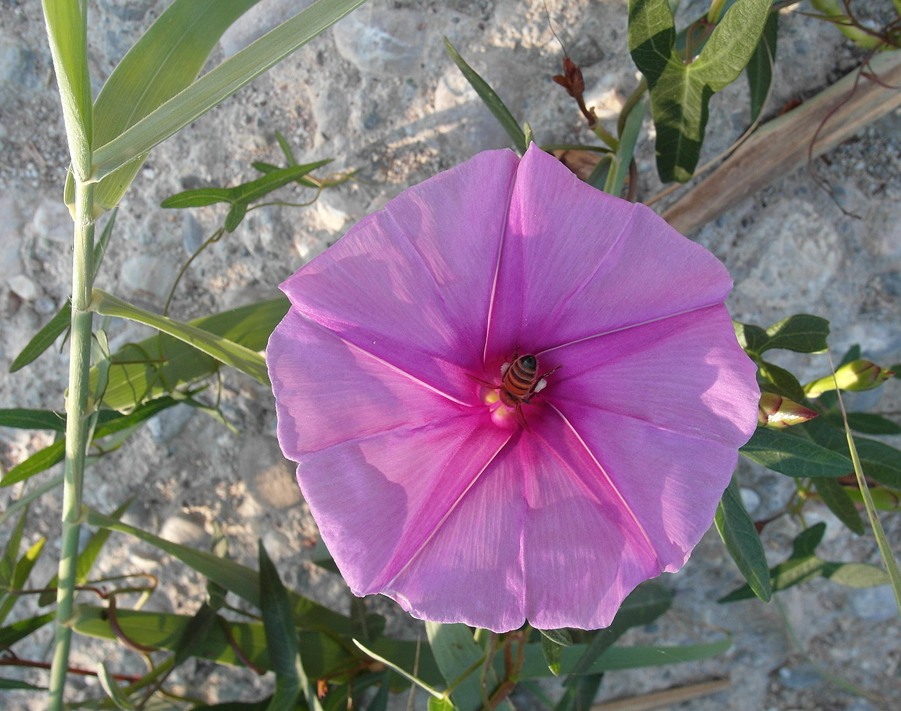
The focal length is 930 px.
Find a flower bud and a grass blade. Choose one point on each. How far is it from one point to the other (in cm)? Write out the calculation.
Flower bud: at (851, 378), depth ≈ 15.7 cm
Grass blade: at (490, 100), depth ≈ 17.5 cm
Offset across the image ≈ 7.9 cm
Depth offset = 17.5 − 15.7 = 1.8 cm
Total distance = √(offset across the image² + depth offset²) = √(7.9² + 1.8²) = 8.1 cm
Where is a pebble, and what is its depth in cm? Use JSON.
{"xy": [382, 40], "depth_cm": 20.9}
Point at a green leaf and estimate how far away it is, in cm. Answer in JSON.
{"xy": [228, 575], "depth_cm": 20.0}
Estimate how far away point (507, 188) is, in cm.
13.8
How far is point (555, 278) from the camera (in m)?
0.14
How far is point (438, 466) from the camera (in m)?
0.14
